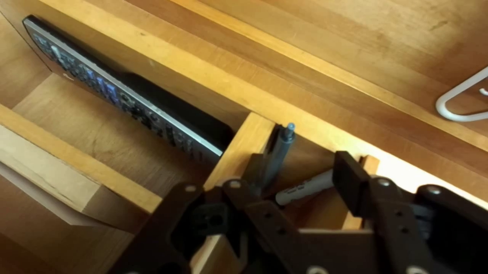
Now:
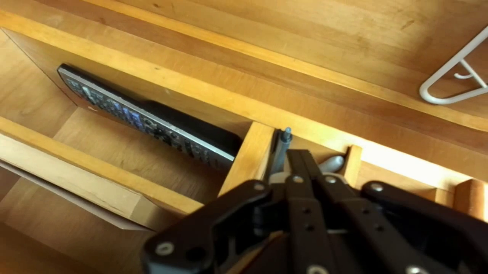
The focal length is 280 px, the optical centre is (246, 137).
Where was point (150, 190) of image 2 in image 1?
[111, 180]
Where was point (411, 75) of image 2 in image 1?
[430, 85]
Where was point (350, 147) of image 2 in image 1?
[364, 157]
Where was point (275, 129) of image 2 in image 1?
[276, 124]
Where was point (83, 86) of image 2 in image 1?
[52, 46]
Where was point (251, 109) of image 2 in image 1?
[250, 97]
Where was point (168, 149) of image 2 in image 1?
[148, 133]
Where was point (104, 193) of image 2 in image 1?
[55, 176]
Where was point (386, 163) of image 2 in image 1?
[405, 181]
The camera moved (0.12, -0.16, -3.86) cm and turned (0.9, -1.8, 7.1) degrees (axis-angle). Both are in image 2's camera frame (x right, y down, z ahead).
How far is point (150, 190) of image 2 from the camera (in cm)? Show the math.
In image 1: (111, 180)
Lens distortion: small
Without the rotation = (111, 180) rotated by (-0.9, 1.8, -7.1) degrees = (128, 200)
Shift in x = 128 − 150 = -22 px
Pixels from centre = 128 − 246 = -118 px
Depth = (focal length × move right − pixels from centre × move ahead) ÷ shift = (280 × 0.12 − (-118) × (-3.86)) ÷ (-22) = (33.6 − 455.48) ÷ (-22) = -421.88 ÷ (-22) = 19.2 cm
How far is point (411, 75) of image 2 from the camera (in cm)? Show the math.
In image 1: (430, 85)
Lens distortion: small
Without the rotation = (430, 85) rotated by (-0.9, 1.8, -7.1) degrees = (434, 65)
Shift in x = 434 − 411 = 23 px
Pixels from centre = 434 − 246 = 188 px
Depth = (focal length × move right − pixels from centre × move ahead) ÷ shift = (280 × 0.12 − 188 × (-3.86)) ÷ 23 = (33.6 − (-725.68)) ÷ 23 = 759.28 ÷ 23 = 33.0 cm
